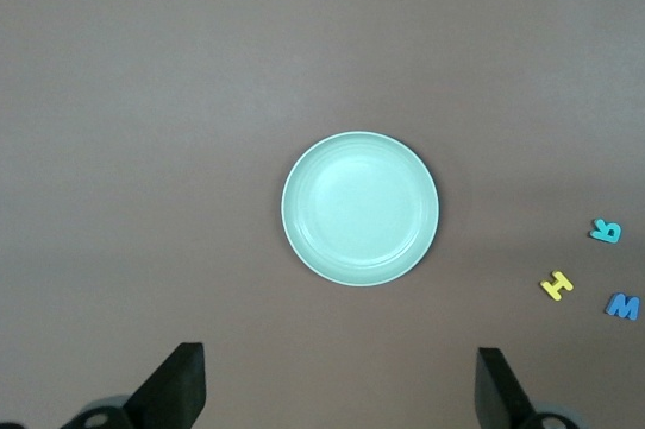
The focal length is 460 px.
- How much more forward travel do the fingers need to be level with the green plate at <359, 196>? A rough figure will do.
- 44 cm.
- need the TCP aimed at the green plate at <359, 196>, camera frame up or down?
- Up.
